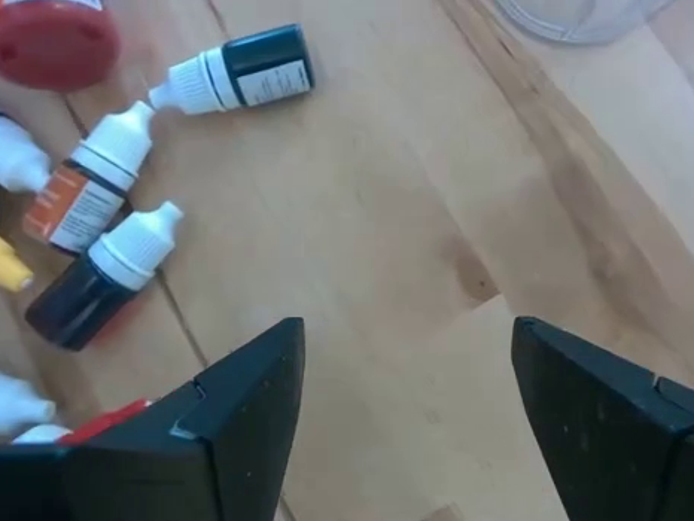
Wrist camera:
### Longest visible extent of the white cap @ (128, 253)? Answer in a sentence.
That's around 2.6 centimetres.

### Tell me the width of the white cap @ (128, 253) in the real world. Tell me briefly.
Best guess: 1.4 centimetres.

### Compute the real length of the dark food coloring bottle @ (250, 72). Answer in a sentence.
It's about 4.9 centimetres long.

